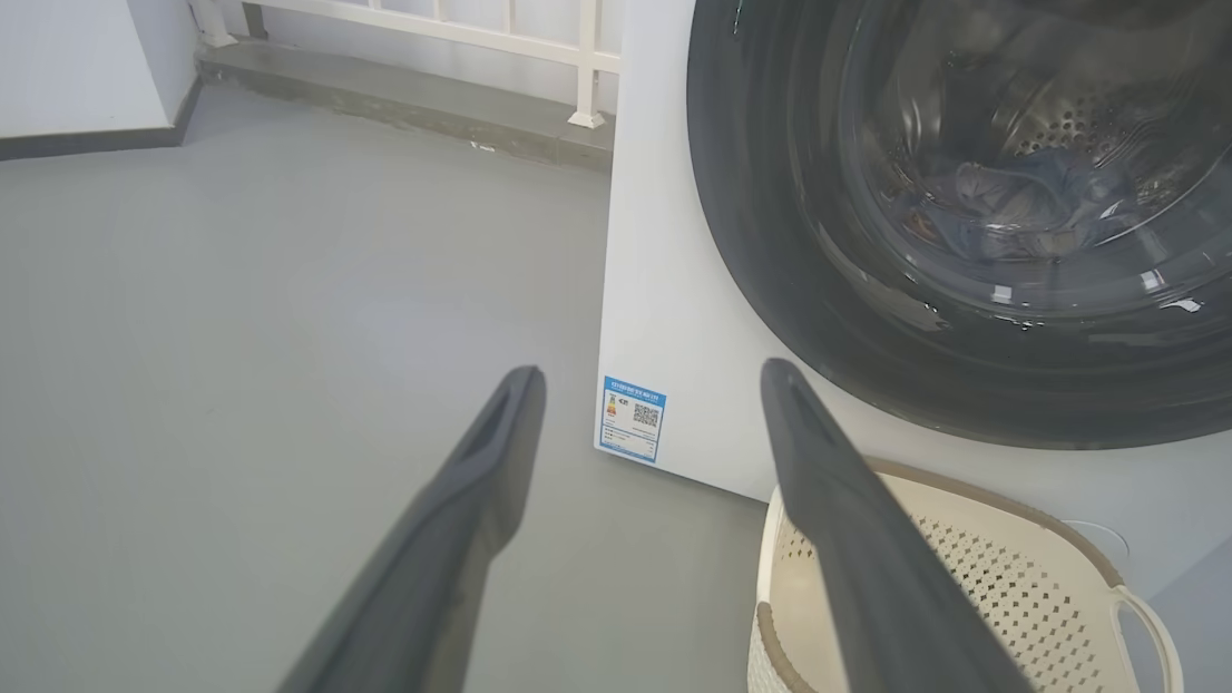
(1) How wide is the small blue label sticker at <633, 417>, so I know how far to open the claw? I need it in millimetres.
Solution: 66mm
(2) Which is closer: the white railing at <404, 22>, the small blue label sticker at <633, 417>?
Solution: the small blue label sticker
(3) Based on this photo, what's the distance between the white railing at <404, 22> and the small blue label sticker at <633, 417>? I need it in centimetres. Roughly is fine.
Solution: 119cm
